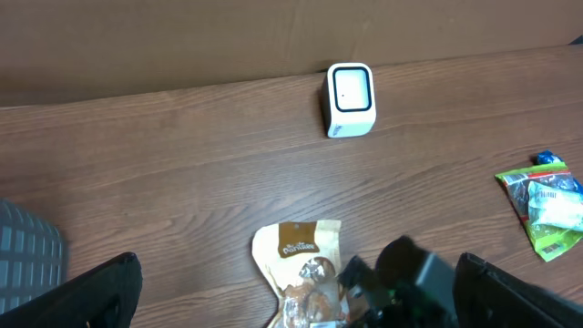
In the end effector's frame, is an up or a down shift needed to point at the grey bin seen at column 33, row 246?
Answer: down
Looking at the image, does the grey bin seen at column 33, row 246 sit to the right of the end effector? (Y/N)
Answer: N
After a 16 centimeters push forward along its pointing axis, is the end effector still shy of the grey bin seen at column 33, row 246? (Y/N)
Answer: Y
